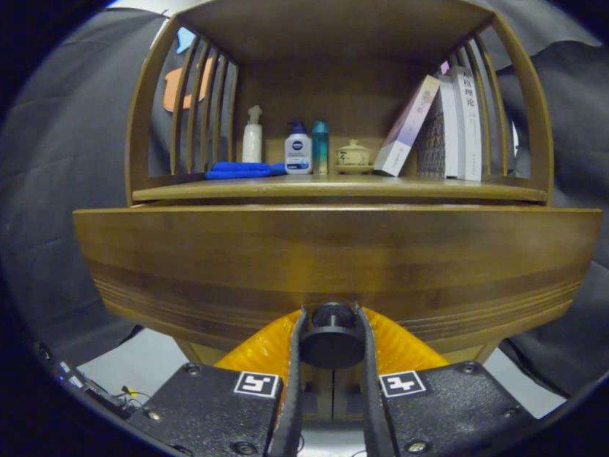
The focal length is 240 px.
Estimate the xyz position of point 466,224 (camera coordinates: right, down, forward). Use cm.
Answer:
(9.9, -0.2, 11.9)

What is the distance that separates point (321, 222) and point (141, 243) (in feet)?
0.477

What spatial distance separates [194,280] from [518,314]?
10.94 inches

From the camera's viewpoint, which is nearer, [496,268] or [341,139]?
[496,268]

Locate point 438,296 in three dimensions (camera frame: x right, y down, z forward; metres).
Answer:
(0.089, 0.055, 0.135)

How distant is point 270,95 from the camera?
19.24 inches

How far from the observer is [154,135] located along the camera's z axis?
833mm

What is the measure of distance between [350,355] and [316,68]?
63.0 cm

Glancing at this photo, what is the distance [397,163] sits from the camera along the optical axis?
1.124ft

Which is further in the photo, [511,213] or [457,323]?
[457,323]

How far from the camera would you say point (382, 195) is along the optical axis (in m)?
0.196

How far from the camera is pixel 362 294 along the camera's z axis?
0.141m

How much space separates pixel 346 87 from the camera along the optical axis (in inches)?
17.97

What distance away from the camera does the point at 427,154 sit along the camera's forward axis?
1.363 feet

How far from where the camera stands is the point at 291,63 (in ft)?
1.480

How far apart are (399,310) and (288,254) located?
86mm

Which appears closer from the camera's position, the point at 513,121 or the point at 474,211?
the point at 474,211

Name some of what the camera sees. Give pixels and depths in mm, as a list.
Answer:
- small lidded cup [353, 156]: 433 mm
- white spray bottle [253, 135]: 484 mm
- blue cloth [242, 170]: 414 mm
- lotion bottle [298, 150]: 481 mm
